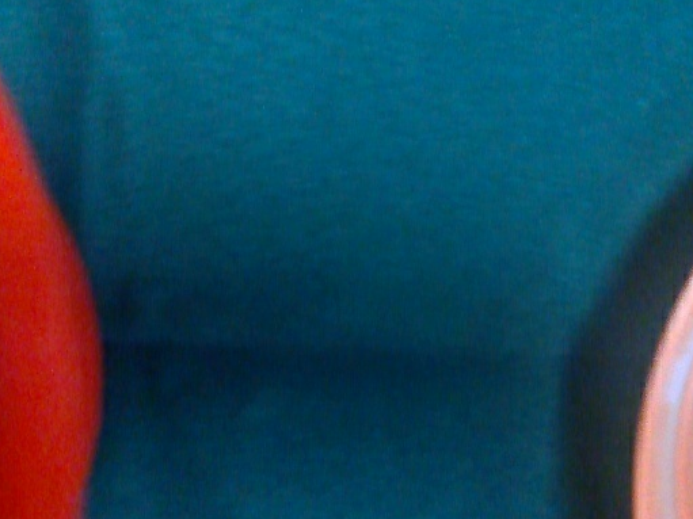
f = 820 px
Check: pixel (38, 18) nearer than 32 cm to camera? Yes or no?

yes

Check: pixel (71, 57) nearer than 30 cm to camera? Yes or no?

yes

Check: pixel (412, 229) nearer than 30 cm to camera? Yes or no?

yes

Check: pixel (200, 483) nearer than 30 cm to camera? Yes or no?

yes

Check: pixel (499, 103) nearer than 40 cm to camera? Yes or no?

yes

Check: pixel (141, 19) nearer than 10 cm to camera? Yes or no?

no

